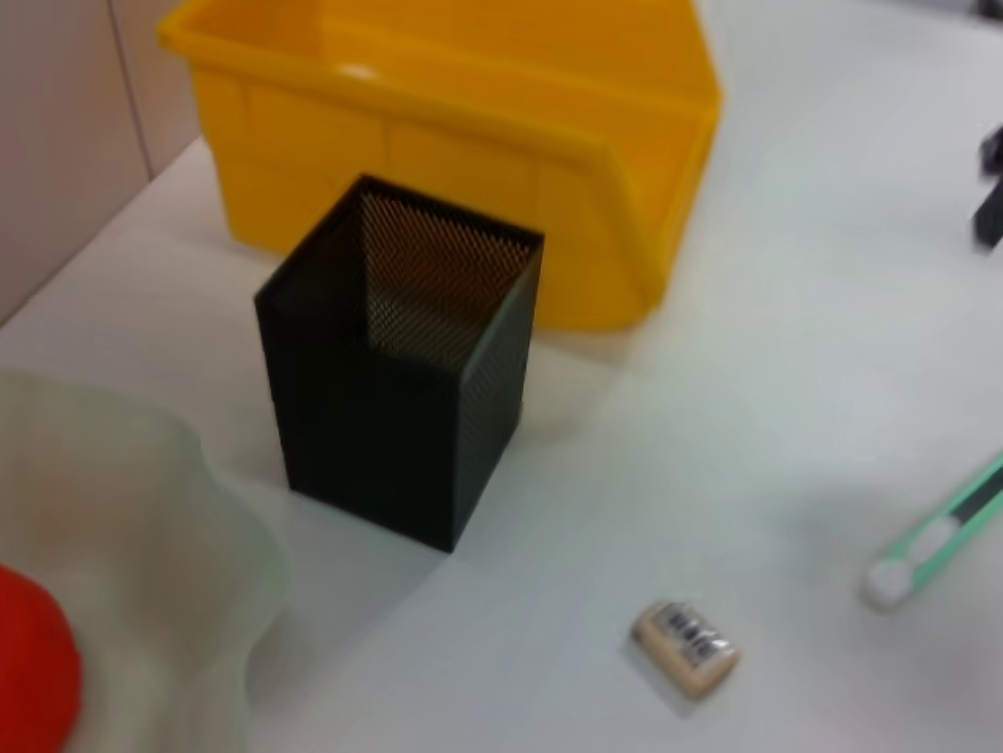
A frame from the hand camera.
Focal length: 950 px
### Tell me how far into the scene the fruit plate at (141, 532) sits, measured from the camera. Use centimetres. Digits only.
33.9

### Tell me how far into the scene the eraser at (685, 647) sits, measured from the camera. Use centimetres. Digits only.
33.7

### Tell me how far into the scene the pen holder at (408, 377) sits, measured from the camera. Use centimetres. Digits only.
29.4

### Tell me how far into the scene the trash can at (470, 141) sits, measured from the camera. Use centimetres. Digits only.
36.7

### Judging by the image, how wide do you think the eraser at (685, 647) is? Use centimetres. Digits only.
2.4

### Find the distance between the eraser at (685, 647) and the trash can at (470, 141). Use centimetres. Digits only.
20.2

